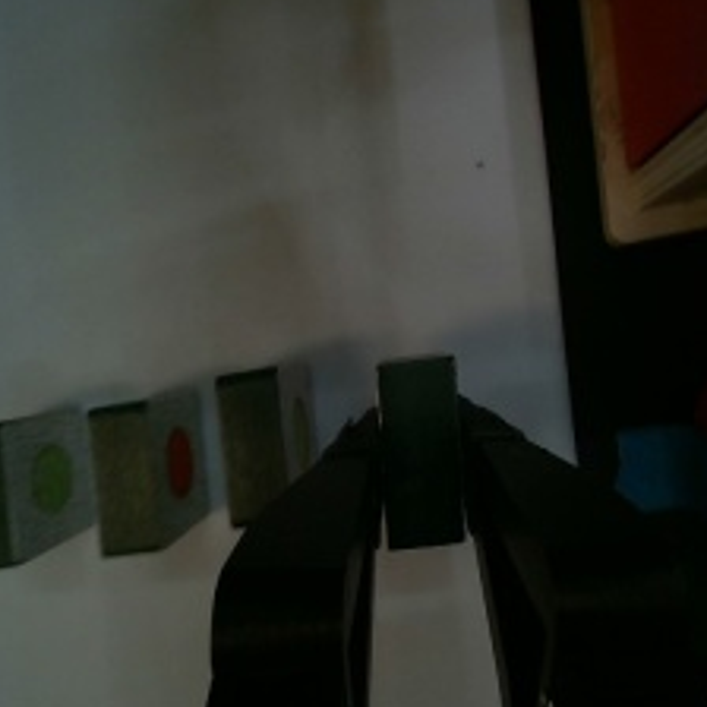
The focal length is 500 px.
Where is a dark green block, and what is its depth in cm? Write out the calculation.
Position in the image: (421, 437)
Endpoints: (382, 454), (457, 451)
Span in the image = √((457 - 382)² + (454 - 451)²) = 75 px
True span ≈ 1.8 cm
Depth = focal length × true span / span in the image = 500 × 1.8 / 75 = 12.0 cm
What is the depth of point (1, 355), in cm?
19.7
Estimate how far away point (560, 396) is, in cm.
18.0
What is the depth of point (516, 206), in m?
0.181
